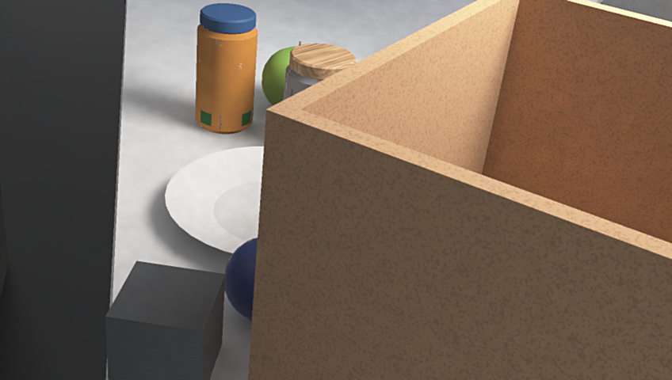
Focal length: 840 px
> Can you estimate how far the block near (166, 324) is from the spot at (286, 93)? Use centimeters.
38.7
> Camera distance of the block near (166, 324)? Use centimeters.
54.1
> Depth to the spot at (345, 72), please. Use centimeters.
53.0
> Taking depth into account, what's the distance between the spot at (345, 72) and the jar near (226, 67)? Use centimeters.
37.3
